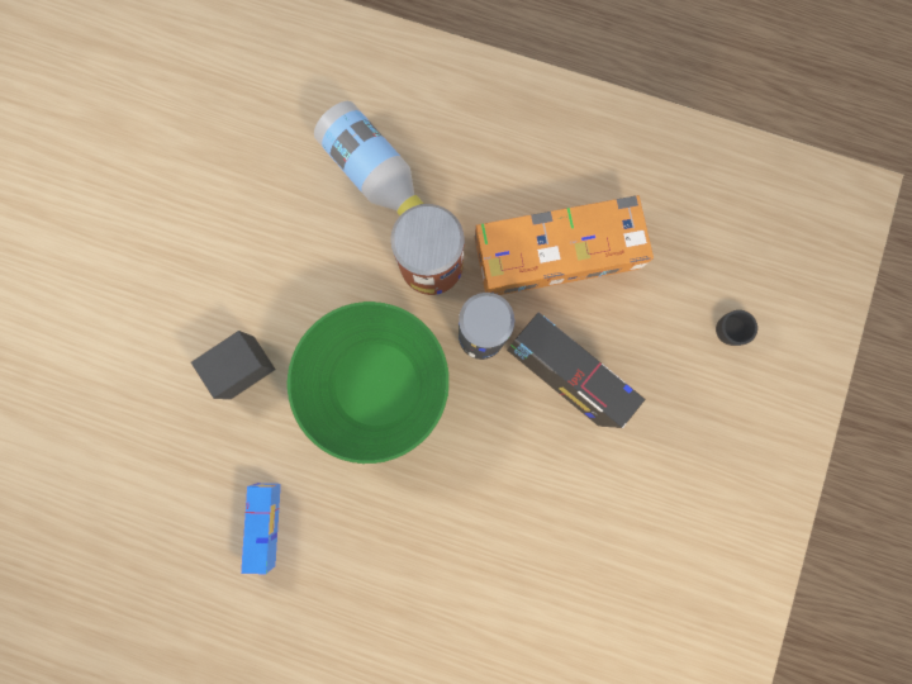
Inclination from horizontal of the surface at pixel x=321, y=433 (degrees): 69 degrees
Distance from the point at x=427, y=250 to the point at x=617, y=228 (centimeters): 21.8 cm
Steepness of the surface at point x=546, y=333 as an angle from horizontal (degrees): 0 degrees
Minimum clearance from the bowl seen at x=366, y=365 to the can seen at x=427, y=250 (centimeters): 3.3 cm
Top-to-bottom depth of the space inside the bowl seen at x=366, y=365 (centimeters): 6.4 cm
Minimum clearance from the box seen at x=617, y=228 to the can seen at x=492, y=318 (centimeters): 2.0 cm
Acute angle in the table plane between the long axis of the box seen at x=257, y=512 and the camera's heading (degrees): 2 degrees
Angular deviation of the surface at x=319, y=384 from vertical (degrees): 35 degrees
